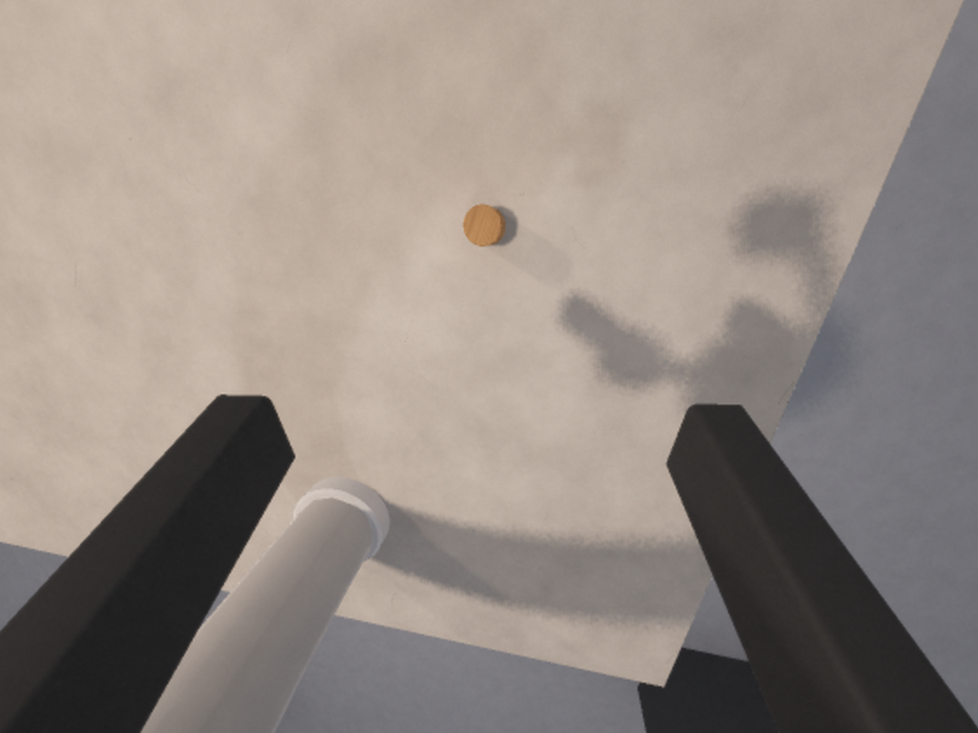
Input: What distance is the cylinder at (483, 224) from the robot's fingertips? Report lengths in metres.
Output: 0.206 metres.
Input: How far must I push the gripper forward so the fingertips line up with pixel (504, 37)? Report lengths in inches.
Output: 10.3 inches.
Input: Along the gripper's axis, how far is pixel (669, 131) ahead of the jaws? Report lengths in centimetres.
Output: 23.5 centimetres.
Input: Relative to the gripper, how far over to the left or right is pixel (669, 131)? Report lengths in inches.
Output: Right by 4.5 inches.
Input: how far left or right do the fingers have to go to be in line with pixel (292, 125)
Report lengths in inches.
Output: Left by 5.8 inches.
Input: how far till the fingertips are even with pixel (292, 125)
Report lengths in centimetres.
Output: 26.4 centimetres.
